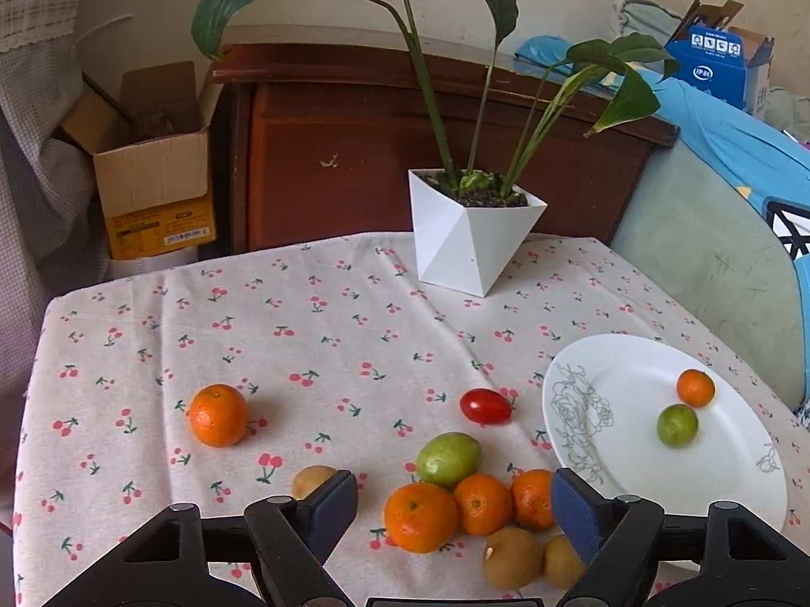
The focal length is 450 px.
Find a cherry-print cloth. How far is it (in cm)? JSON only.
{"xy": [353, 360], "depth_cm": 27.8}
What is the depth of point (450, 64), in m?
0.278
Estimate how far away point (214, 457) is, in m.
0.200
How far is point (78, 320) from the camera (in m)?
0.230
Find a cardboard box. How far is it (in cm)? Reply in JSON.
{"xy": [725, 61], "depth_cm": 42.9}
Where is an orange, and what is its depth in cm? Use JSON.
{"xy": [420, 515], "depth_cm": 18.5}
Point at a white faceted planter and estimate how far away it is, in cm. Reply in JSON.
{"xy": [463, 247], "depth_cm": 32.7}
